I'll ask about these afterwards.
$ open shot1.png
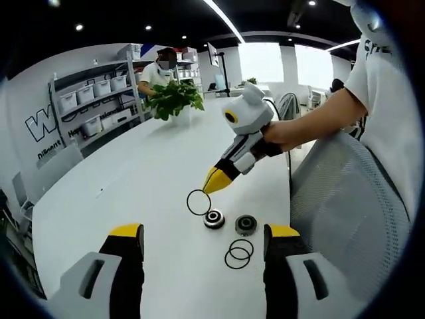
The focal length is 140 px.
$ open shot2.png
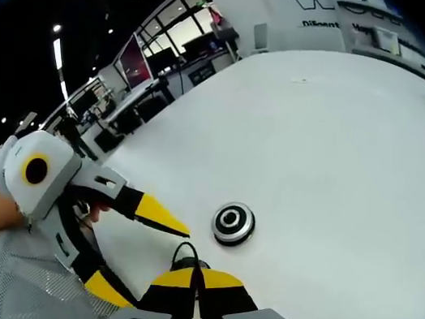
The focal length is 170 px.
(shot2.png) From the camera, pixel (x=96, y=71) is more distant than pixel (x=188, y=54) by 1.6 m.
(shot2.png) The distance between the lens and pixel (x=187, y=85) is 1.9 m.
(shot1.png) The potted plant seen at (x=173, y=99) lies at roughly 0.8 m from the camera.
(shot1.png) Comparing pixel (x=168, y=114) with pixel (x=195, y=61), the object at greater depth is pixel (x=195, y=61).
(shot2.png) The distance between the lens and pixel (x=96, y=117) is 3.1 m.
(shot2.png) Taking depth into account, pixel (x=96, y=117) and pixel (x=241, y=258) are 4.0 m apart.
